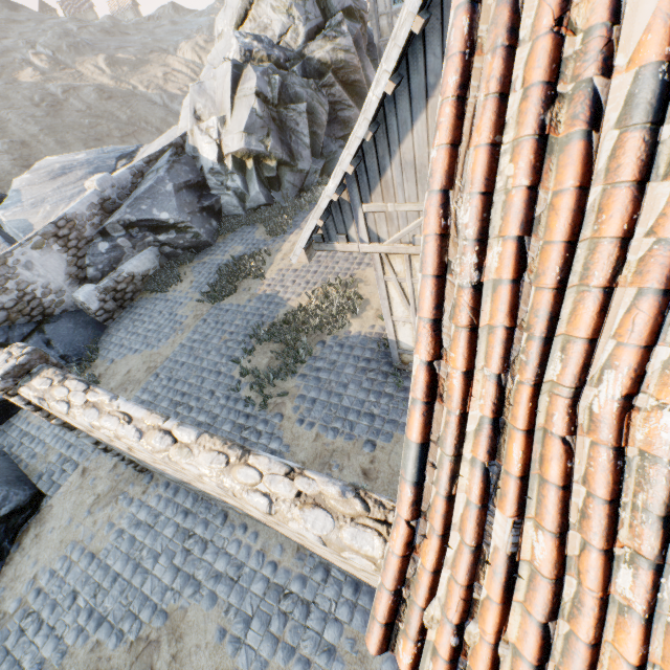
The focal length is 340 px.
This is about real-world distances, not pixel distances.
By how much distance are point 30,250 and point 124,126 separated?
3928cm

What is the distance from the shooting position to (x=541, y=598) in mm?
1553

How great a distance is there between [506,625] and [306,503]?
143 cm

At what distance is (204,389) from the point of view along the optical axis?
791 cm

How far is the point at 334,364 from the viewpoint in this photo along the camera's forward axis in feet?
24.3

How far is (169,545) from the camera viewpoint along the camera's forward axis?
18.7 ft

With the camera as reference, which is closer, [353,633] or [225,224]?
[353,633]

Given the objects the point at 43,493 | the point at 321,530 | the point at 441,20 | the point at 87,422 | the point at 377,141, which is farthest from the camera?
the point at 43,493

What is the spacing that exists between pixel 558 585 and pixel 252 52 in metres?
17.0

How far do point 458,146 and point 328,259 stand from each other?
8.76 metres

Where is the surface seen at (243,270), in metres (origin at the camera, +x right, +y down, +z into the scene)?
(-3.00, -2.11, 10.97)

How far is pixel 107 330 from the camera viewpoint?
10.8m

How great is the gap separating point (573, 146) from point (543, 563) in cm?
187

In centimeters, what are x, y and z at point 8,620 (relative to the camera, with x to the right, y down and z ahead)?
(-539, 472, 554)

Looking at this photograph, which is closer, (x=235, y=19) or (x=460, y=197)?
(x=460, y=197)

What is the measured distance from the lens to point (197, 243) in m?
12.6

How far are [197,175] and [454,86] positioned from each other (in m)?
14.5

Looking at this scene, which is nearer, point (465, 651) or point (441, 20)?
point (465, 651)

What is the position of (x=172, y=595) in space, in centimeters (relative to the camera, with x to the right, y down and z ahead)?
(-251, 402, 517)

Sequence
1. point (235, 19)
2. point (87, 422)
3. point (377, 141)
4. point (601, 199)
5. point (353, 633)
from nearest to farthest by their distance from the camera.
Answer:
point (601, 199), point (377, 141), point (87, 422), point (353, 633), point (235, 19)

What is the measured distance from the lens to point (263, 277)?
1050cm

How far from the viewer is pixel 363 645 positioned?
4.23 meters

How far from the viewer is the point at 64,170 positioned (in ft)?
50.5
